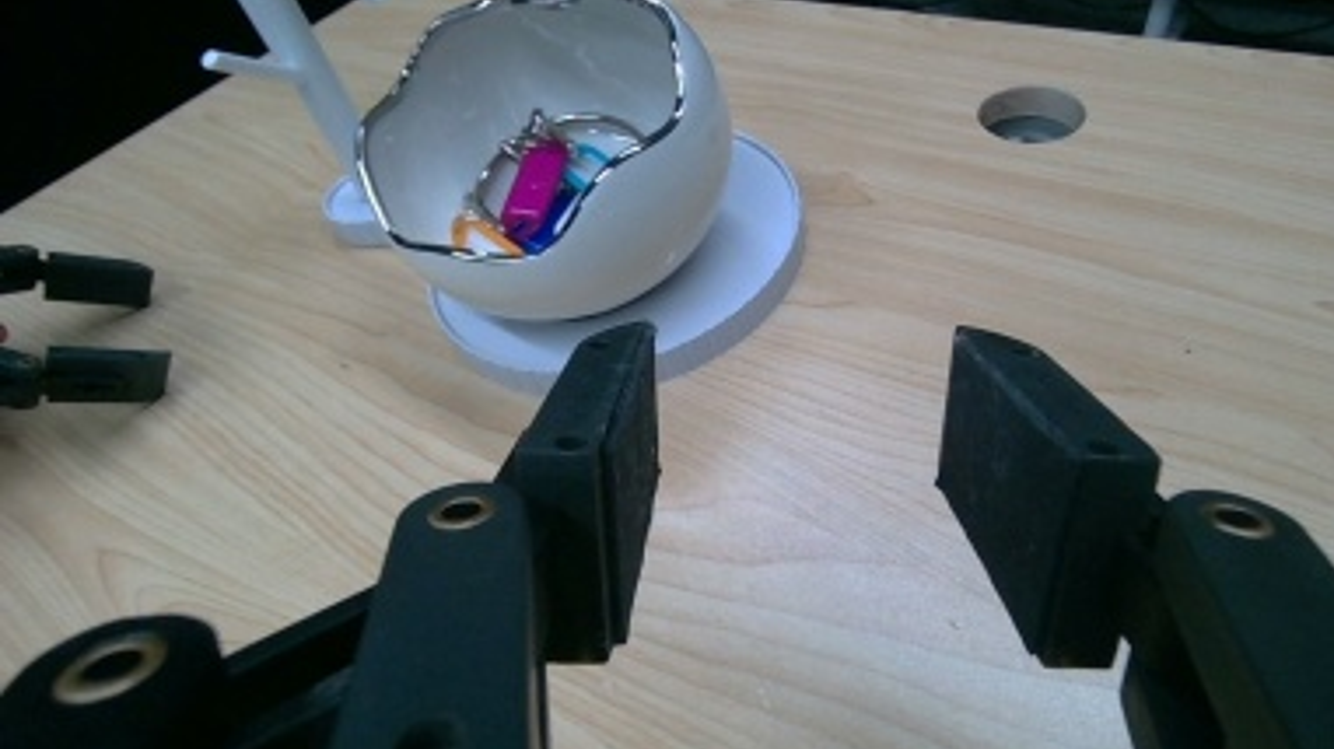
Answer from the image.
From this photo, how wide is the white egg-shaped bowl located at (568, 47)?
Approximately 124mm.

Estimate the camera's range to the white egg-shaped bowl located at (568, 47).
312mm from the camera.

